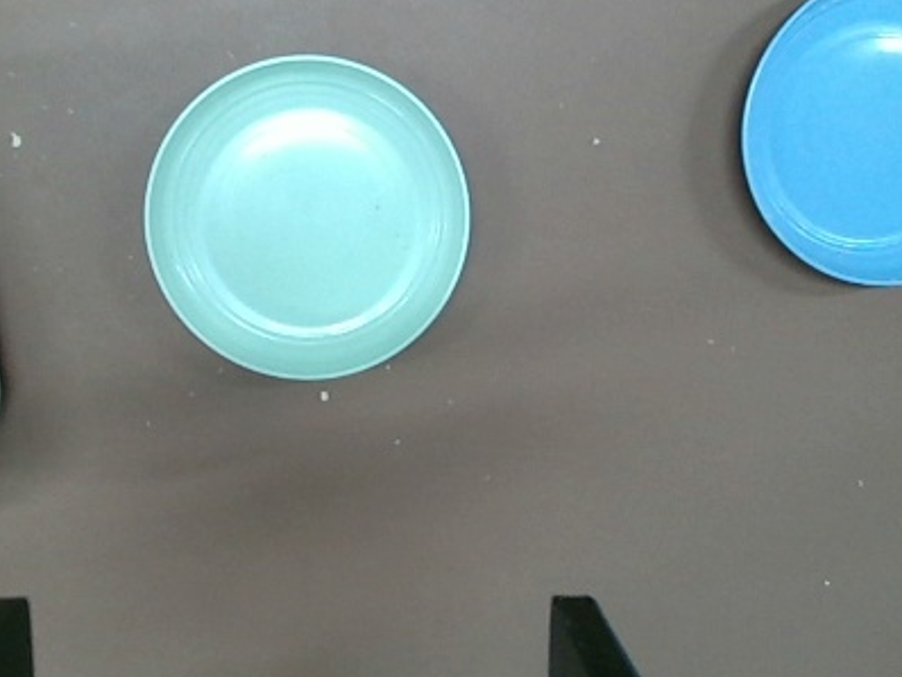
- For a two-finger grasp, how wide is the smooth mint-green plate at pixel (x=309, y=189)?
- approximately 0.198 m
- How far does the smooth mint-green plate at pixel (x=309, y=189) sit from the blue plate at pixel (x=898, y=105)?
- approximately 0.375 m
